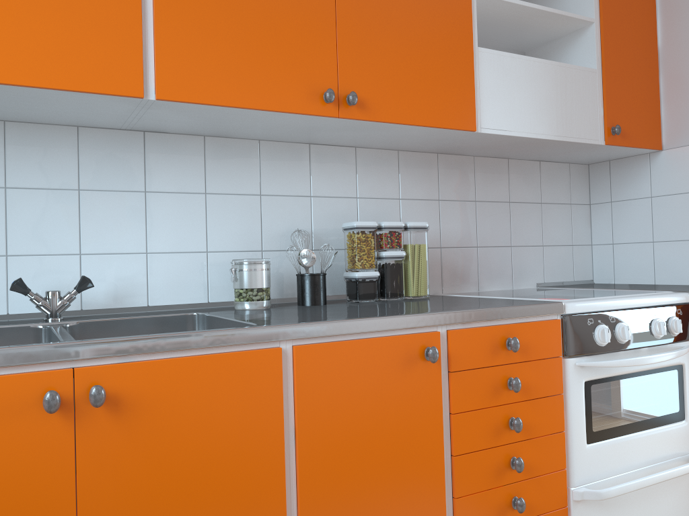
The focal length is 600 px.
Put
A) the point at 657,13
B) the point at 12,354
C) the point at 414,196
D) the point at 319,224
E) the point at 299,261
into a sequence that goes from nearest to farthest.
the point at 12,354
the point at 299,261
the point at 319,224
the point at 414,196
the point at 657,13

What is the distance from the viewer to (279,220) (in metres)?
2.01

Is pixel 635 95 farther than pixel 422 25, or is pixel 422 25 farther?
pixel 635 95

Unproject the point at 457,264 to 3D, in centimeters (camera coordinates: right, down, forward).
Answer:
(52, 5, 237)

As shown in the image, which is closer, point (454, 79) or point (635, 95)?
point (454, 79)

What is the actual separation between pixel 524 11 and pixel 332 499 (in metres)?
1.78

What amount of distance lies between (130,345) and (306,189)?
106 centimetres

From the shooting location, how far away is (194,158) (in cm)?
188

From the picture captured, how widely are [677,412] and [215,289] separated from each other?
1531 mm

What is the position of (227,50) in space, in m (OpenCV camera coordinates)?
(-0.26, -0.53, 1.57)

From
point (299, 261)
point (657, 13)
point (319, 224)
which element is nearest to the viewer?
point (299, 261)

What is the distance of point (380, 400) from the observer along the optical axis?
4.55 ft

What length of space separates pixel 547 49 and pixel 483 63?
0.65 m

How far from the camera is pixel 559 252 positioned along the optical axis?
2.64 m

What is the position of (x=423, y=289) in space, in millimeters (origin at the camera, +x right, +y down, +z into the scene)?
(329, 131, 2026)

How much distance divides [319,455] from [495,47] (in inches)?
75.6

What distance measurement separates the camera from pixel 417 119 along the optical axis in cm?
185

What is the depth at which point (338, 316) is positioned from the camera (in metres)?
1.43

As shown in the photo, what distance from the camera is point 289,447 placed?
4.22ft

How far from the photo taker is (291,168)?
6.69ft

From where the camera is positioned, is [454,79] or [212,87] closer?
[212,87]

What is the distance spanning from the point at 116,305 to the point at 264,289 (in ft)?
1.44

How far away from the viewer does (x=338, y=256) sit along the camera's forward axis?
2.11 meters
